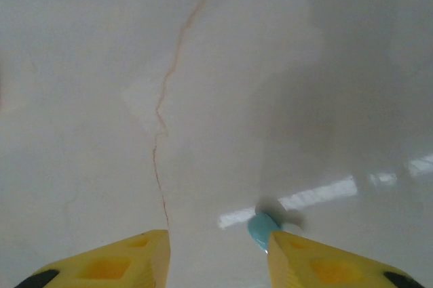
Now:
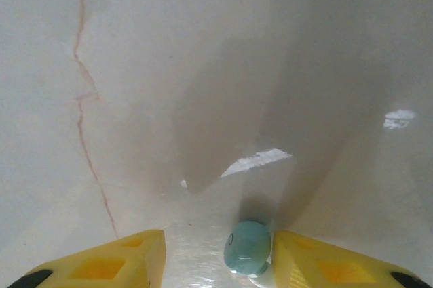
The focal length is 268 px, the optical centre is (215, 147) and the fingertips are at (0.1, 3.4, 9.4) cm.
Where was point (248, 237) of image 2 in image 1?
[263, 226]
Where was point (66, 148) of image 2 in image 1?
[143, 167]
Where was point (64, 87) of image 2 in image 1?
[148, 128]
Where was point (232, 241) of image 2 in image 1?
[251, 226]
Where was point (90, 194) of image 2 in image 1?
[154, 199]
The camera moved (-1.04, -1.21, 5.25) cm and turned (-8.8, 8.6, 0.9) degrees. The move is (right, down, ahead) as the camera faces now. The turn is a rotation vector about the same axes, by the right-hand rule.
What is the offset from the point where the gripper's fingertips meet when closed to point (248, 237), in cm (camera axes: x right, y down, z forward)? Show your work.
Match in image 1: (263, 226)
Lens distortion: small
Without the rotation = (263, 226) rotated by (8.8, -8.6, -0.9) degrees = (222, 182)
Parallax in y = 182 - 237 = -55 px
Pixels from centre = 182 - 147 = 35 px
Depth = (focal length * move down - pixels from centre * move ahead) / parallax = (268 * (-1.21) - 35 * 5.25) / (-55) = (-324.28 - 183.75) / (-55) = -508.03 / (-55) = 9.2 cm
Right of the camera = (x - centre x) * depth / focal length = (248 - 215) * 9.2 / 268 = 1.1 cm
Down from the camera = (y - centre y) * depth / focal length = (237 - 147) * 9.2 / 268 = 3.1 cm
Offset = (right, down, depth) - fingertips = (1.1, 3.1, 9.2) - (0.1, 3.4, 9.4) = (1.0, -0.3, -0.2) cm
Between the fingers? yes
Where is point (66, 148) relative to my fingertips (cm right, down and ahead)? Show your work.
Match in image 1: (143, 167)
Lens distortion: small
Without the rotation = (143, 167) rotated by (8.8, -8.6, -0.9) degrees = (98, 127)
Parallax in x = 98 - 66 = 32 px
Pixels from centre = 98 - 215 = -117 px
Depth = (focal length * move right - pixels from centre * move ahead) / parallax = (268 * (-1.04) - (-117) * 5.25) / 32 = (-278.72 - (-614.25)) / 32 = 335.53 / 32 = 10.5 cm
Right of the camera = (x - centre x) * depth / focal length = (66 - 215) * 10.5 / 268 = -5.8 cm
Down from the camera = (y - centre y) * depth / focal length = (148 - 147) * 10.5 / 268 = 0.0 cm
Offset = (right, down, depth) - fingertips = (-5.8, 0.0, 10.5) - (0.1, 3.4, 9.4) = (-5.9, -3.4, 1.1) cm
Between the fingers? no
